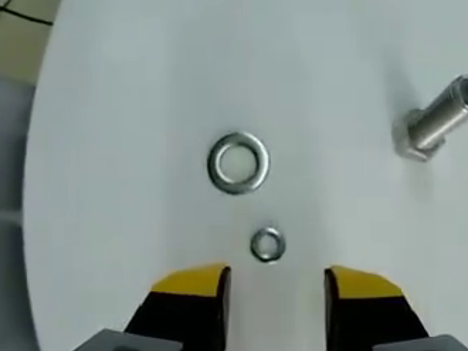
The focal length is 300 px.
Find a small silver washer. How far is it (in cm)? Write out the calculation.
Position in the image: (233, 139)
Edge pixels: (207, 163), (268, 163)
Span in the image = 268 − 207 = 61 px
Real span ≈ 3.5 cm
Distance from the camera = focal length × real span ÷ span in the image = 300 × 3.5 ÷ 61 = 17.2 cm
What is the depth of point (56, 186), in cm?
17.2
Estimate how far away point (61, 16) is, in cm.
22.1
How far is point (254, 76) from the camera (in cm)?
18.9
